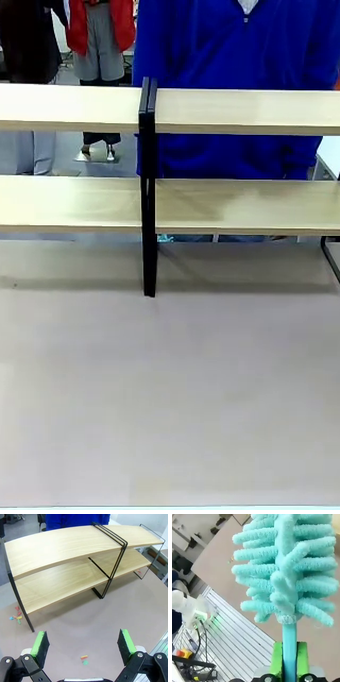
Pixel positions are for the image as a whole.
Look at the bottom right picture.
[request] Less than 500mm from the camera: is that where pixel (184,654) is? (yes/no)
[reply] no
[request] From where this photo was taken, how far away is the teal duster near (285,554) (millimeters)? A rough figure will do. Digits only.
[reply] 99
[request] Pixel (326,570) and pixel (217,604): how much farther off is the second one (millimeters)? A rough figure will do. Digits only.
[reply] 993
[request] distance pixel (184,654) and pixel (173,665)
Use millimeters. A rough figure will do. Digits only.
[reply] 101
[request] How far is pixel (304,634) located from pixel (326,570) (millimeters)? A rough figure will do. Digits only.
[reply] 538
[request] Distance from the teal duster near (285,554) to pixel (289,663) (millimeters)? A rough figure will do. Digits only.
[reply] 73
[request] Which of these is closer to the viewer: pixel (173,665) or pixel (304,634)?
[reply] pixel (304,634)
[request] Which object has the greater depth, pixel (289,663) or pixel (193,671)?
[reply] pixel (193,671)
